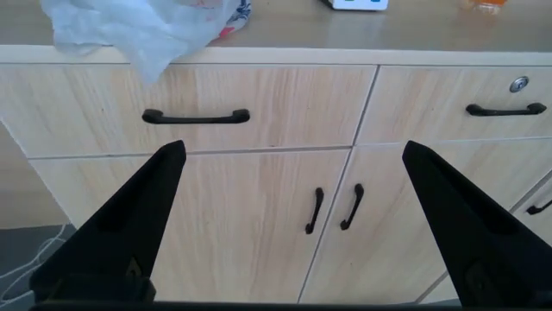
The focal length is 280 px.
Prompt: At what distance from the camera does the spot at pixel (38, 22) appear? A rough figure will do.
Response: 31 cm

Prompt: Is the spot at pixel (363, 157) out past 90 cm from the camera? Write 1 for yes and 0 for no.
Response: 0

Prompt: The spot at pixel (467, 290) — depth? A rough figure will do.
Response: 9 cm

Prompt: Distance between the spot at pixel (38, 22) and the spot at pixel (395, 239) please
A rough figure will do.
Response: 72 cm

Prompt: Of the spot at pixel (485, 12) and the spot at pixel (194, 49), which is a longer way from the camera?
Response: The spot at pixel (485, 12)

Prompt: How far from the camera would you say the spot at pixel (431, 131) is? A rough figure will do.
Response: 43 cm

